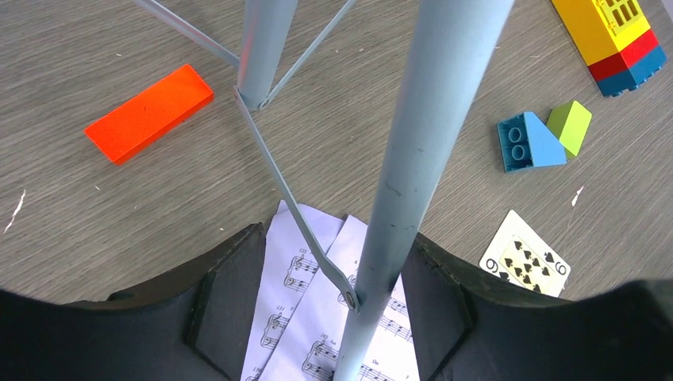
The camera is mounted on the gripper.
<question>A puck slides from the playing card at [520, 259] horizontally toward the right border of the image. Will it go over the image's central vertical line?</question>
<answer>no</answer>
<question>To nest the orange bar onto the green block at [568, 121], which horizontal direction must the orange bar move as the camera sees it: left or right?</question>
<answer>right</answer>
<question>Listing the red block at [620, 61] and the orange bar by position from left to right, someone accidentally reversed the order. Which ended up last, the red block at [620, 61] or the orange bar?</question>
<answer>the orange bar</answer>
<question>Where should a text box go to avoid covering the green block at [568, 121], left or right?</question>
<answer>left</answer>
